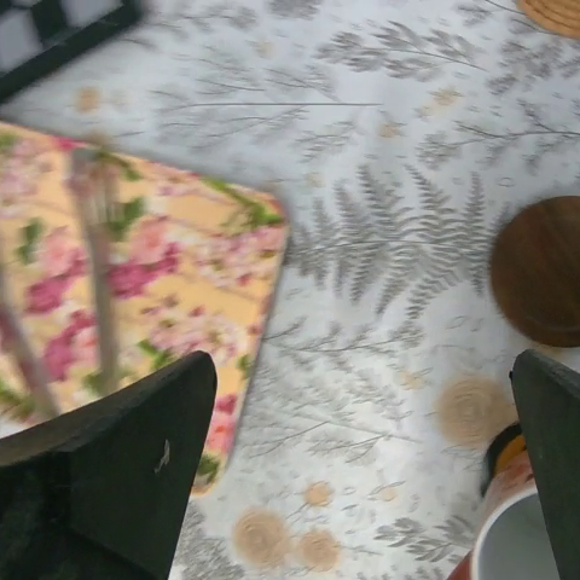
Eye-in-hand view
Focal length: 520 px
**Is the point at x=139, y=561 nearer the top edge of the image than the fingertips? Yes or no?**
no

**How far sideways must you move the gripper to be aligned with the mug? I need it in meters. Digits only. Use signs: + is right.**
0.071

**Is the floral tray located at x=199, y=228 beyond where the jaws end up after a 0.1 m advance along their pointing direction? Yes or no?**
yes

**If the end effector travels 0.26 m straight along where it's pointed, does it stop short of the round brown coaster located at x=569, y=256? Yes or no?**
no

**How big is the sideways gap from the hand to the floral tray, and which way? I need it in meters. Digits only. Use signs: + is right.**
-0.116

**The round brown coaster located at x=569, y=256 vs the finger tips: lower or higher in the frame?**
higher

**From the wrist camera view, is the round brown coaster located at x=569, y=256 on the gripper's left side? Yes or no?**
no

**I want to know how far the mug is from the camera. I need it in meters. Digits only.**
0.247

